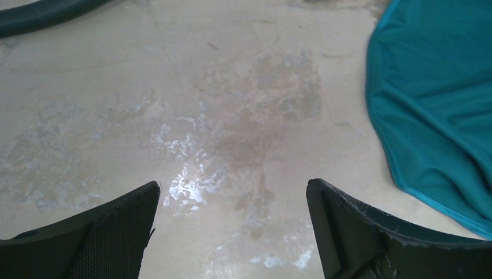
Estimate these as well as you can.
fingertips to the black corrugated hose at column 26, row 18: 0.294 m
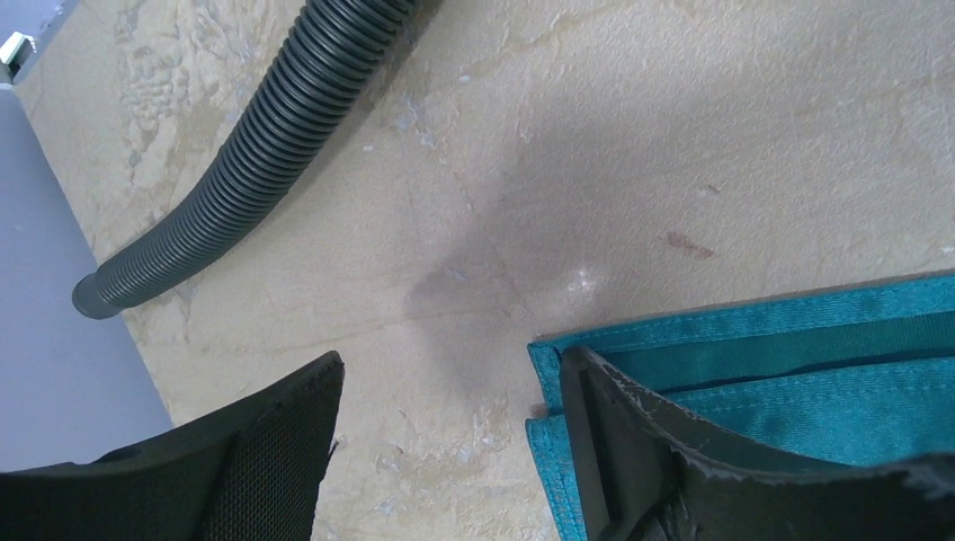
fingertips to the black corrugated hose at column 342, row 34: 0.098 m
